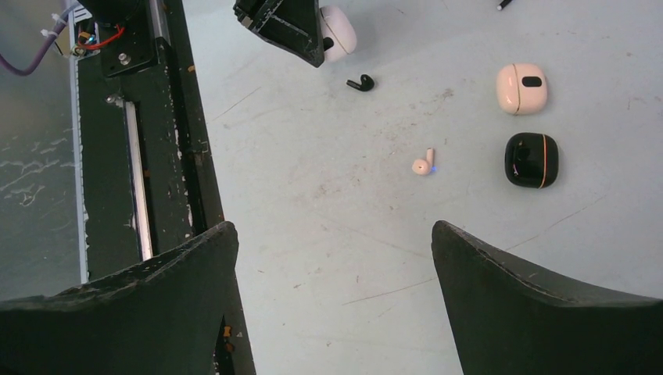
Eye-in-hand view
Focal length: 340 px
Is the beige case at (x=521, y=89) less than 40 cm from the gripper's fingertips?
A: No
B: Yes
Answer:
B
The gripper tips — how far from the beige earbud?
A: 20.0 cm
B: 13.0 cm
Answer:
A
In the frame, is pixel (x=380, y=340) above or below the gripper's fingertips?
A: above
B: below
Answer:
B
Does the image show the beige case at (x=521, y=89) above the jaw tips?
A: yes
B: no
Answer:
A
